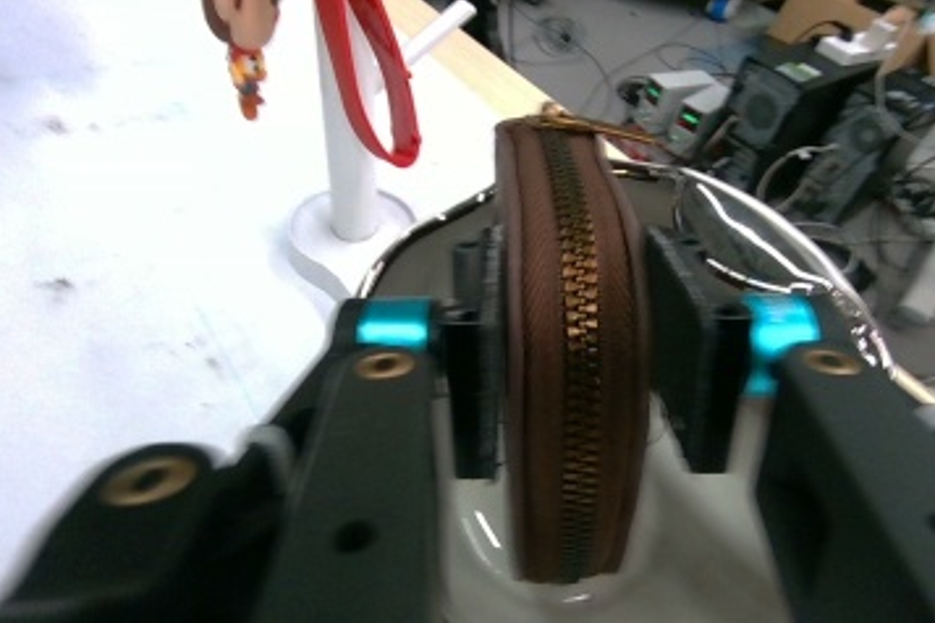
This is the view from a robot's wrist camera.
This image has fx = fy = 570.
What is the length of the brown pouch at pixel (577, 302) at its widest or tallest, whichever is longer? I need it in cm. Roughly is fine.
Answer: I'd say 11 centimeters.
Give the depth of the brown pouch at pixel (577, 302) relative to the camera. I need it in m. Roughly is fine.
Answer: 0.10 meters or so.
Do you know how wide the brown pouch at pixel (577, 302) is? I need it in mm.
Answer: Something like 24 millimeters.
